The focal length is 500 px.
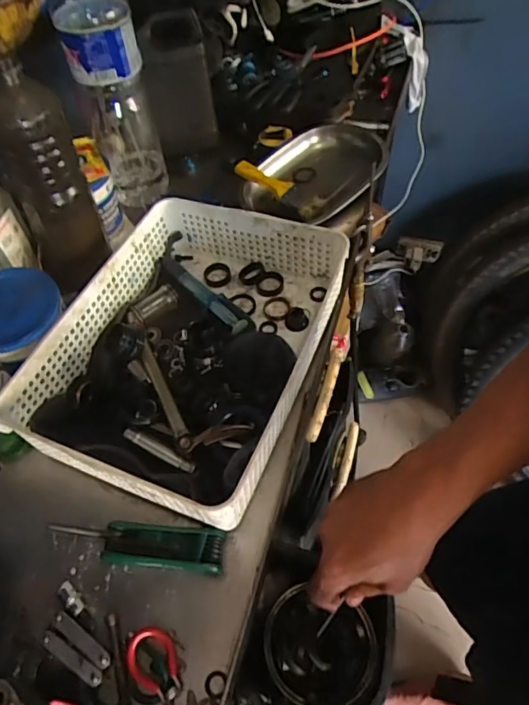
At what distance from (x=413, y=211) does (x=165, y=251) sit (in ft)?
2.589

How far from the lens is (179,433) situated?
0.463 meters

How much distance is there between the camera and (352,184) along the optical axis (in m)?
0.711

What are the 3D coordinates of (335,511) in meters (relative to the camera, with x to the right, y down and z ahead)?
(0.058, 0.131, 0.411)

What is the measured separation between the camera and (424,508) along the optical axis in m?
0.368

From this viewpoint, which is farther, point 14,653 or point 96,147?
point 96,147

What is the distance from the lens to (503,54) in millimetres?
936

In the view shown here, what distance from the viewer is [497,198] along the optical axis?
3.947 ft

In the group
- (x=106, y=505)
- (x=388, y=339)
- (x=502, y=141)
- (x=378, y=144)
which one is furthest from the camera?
(x=388, y=339)

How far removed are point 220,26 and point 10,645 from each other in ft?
2.875

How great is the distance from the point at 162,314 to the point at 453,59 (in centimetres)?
79.7

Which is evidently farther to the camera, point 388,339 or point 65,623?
point 388,339

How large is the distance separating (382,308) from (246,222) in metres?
0.805

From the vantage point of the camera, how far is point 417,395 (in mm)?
1414

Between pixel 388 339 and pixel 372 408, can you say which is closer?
pixel 388 339

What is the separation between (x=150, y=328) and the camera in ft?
1.900

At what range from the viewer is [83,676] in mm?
385

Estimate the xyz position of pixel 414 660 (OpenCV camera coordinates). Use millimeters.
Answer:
(319, 657, 1072)

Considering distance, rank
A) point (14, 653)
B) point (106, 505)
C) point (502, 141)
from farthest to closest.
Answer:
point (502, 141) > point (106, 505) > point (14, 653)

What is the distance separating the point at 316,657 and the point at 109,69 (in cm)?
64.8

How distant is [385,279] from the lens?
129.8 cm

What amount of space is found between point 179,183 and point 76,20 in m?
0.249

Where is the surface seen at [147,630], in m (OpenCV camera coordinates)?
(-0.094, 0.224, 0.400)
